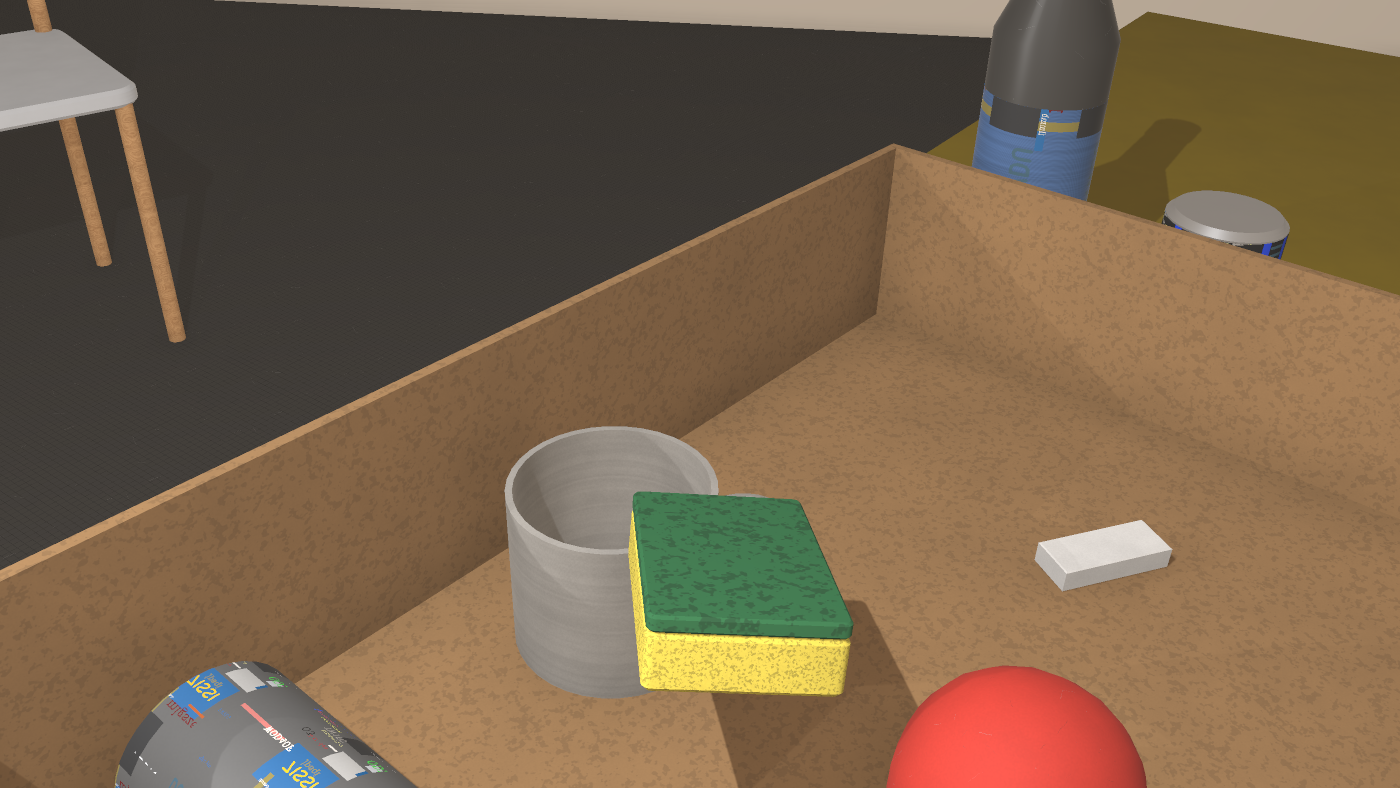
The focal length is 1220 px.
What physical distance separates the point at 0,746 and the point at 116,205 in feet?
8.222

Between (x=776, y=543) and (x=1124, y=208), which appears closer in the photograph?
(x=776, y=543)

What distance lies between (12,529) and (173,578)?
1.485m

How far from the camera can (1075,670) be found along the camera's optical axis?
541mm

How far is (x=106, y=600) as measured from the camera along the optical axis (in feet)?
1.423

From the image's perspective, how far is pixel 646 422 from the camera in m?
0.655

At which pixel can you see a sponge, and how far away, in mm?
(734,597), 393 mm

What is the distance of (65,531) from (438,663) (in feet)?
4.646

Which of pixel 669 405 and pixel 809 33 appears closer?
pixel 669 405

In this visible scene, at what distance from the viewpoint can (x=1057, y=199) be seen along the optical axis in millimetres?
697

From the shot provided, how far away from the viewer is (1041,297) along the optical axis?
729 millimetres

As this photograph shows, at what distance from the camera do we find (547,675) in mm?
525

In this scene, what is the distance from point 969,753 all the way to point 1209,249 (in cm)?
39.1

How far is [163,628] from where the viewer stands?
45.8 cm

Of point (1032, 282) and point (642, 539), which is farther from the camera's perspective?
point (1032, 282)

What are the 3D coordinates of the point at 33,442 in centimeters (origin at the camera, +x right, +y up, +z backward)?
(-103.7, -7.5, -189.3)

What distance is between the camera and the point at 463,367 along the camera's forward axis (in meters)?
0.530

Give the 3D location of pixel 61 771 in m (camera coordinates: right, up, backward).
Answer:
(-0.234, -0.138, -0.446)
